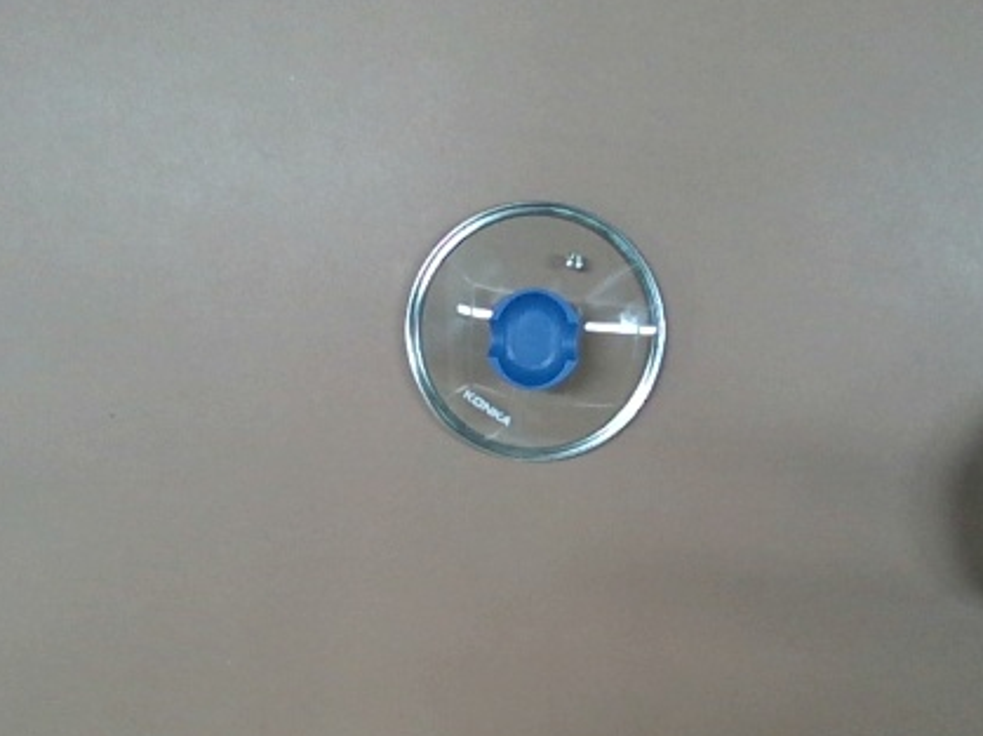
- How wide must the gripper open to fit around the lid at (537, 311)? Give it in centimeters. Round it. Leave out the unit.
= 17
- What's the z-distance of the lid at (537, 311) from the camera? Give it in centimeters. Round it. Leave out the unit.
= 56
